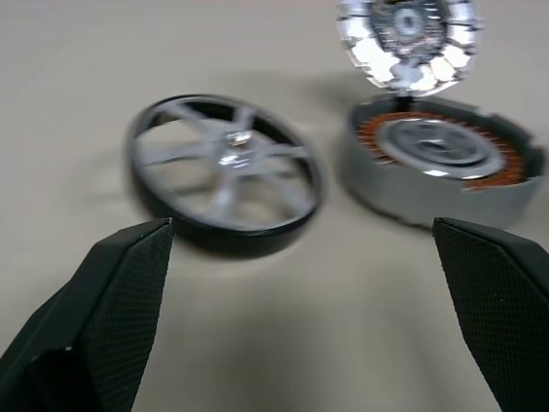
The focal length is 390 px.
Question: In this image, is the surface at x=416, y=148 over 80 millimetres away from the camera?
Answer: yes

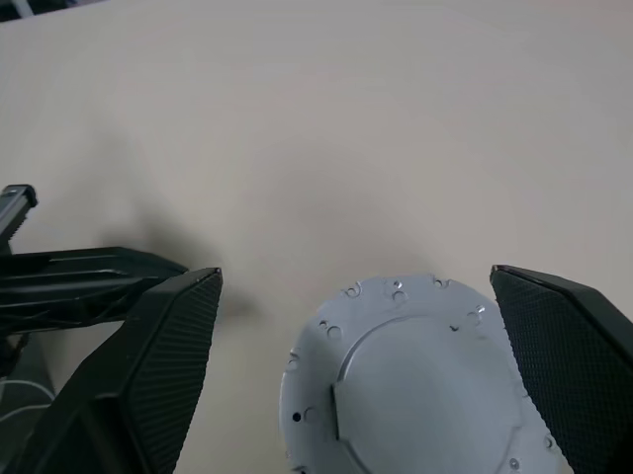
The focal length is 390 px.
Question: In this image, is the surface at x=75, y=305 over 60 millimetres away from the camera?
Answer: yes

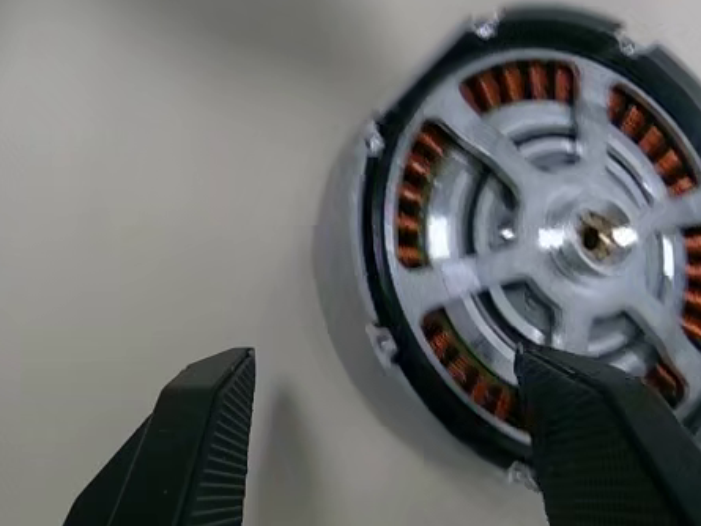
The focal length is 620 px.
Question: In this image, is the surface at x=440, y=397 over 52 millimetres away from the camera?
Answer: yes

